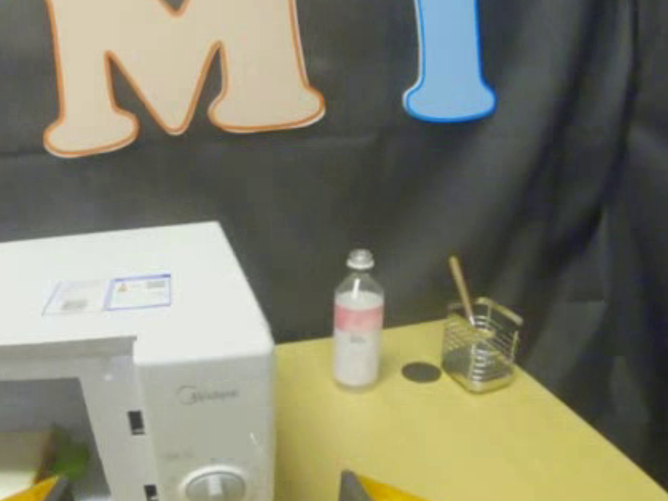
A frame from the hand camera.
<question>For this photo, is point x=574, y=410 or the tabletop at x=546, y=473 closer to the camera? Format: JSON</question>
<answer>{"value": "tabletop at x=546, y=473"}</answer>
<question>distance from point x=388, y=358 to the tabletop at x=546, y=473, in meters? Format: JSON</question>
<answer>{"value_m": 0.307}</answer>
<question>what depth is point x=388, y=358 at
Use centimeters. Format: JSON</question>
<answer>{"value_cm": 71.6}</answer>
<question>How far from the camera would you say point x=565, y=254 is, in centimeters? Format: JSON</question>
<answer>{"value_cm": 87.6}</answer>
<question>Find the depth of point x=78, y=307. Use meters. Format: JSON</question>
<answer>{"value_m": 0.309}</answer>
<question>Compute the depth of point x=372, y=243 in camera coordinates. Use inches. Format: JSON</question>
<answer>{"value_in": 29.4}</answer>
